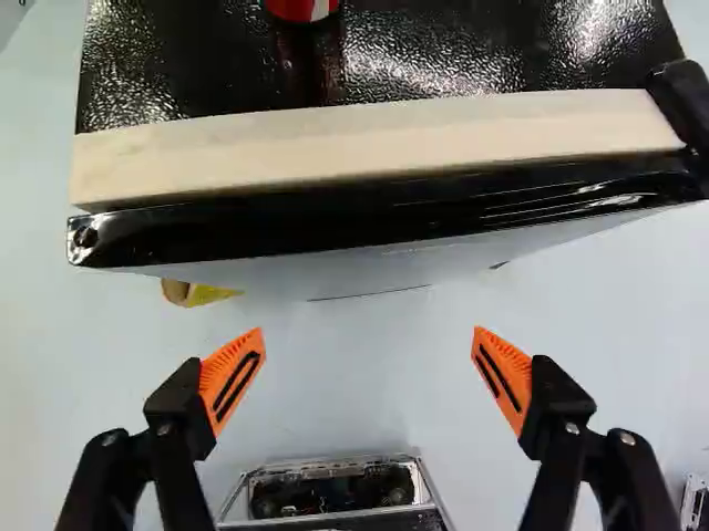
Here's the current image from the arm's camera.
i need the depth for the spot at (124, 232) 0.173 meters.
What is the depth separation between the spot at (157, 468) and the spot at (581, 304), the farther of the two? 0.927 meters.
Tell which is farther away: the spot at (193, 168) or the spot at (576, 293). The spot at (576, 293).
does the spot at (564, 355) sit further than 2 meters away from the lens No.
